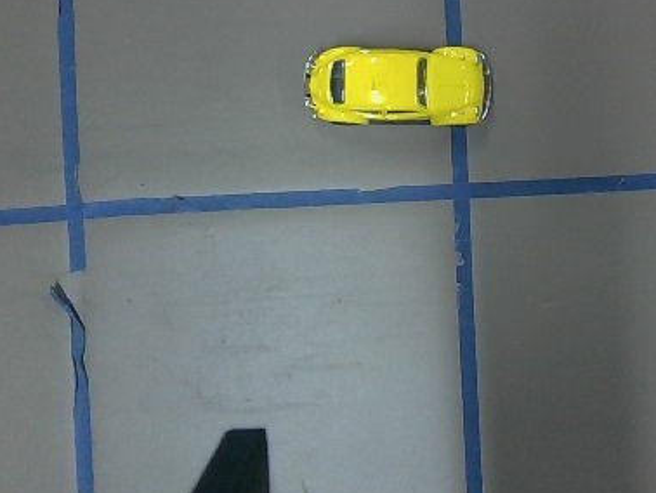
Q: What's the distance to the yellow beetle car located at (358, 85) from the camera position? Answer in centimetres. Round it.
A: That's 47 cm.
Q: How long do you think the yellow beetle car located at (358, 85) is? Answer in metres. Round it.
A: Roughly 0.11 m at its longest.
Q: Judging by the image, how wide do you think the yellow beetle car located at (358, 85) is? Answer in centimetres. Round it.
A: 4 cm
